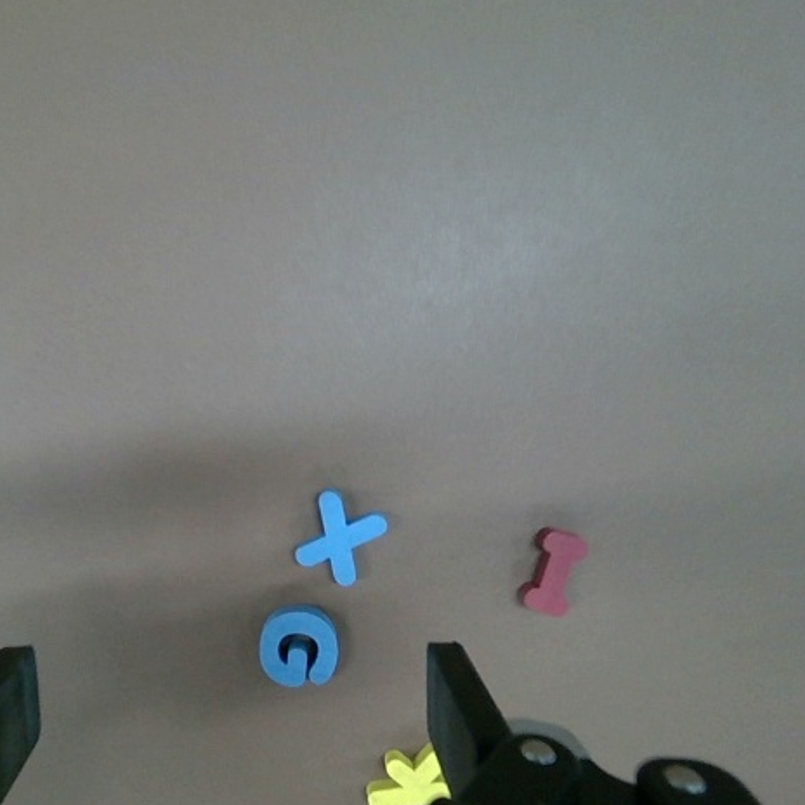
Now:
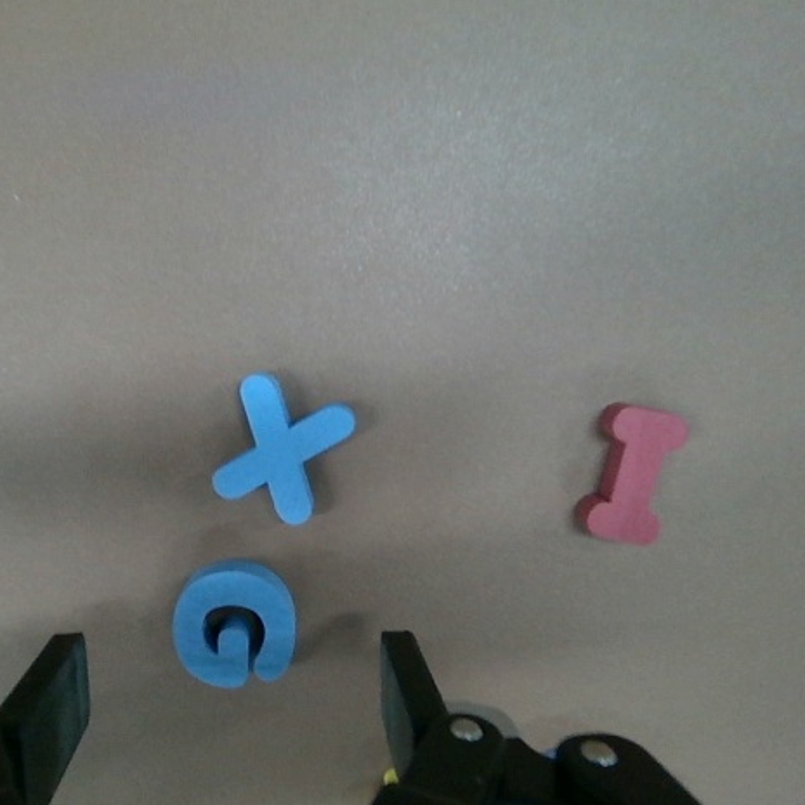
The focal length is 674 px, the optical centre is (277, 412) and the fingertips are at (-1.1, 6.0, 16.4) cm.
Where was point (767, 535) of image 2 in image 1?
[634, 616]
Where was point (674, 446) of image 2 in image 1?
[580, 557]
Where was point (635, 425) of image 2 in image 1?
[557, 542]
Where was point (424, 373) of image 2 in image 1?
[430, 499]
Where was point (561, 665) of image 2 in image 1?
[503, 688]
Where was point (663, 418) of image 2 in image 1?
[575, 540]
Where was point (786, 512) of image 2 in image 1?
[646, 603]
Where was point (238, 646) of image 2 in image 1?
[300, 660]
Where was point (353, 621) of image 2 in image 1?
[373, 652]
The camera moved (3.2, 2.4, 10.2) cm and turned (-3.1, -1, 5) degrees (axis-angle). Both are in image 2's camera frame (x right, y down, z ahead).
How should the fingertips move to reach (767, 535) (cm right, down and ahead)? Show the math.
Same point in image 1: (634, 616)
Lens distortion: small
Corrected for the turn = (634, 616) rotated by (3.1, 1, -5) degrees = (659, 547)
Parallax in x = 659 - 767 = -108 px
Pixels from centre = 659 - 277 = 382 px
Depth = (focal length * move right - pixels from centre * move ahead) / parallax = (674 * 3.2 - 382 * 10.2) / (-108) = (2156.8 - 3896.4) / (-108) = -1739.6 / (-108) = 16.1 cm
Right of the camera: about 11.9 cm
Down from the camera: about 3.0 cm
Offset = (right, down, depth) - fingertips = (11.9, 3.0, 16.1) - (-1.1, 6.0, 16.4) = (13.0, -3.0, -0.3) cm
If I closed now, would that point be between the fingertips? no
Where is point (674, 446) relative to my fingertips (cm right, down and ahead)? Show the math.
Same point in image 1: (580, 557)
Lens distortion: small
Corrected for the turn = (580, 557) rotated by (3.1, 1, -5) degrees = (601, 493)
Parallax in x = 601 - 674 = -73 px
Pixels from centre = 601 - 277 = 324 px
Depth = (focal length * move right - pixels from centre * move ahead) / parallax = (674 * 3.2 - 324 * 10.2) / (-73) = (2156.8 - 3304.8) / (-73) = -1148 / (-73) = 15.7 cm
Right of the camera = (x - centre x) * depth / focal length = (674 - 277) * 15.7 / 674 = 9.2 cm
Down from the camera = (y - centre y) * depth / focal length = (446 - 412) * 15.7 / 674 = 0.8 cm
Offset = (right, down, depth) - fingertips = (9.2, 0.8, 15.7) - (-1.1, 6.0, 16.4) = (10.3, -5.2, -0.7) cm
If I closed now, would that point be between the fingertips? no
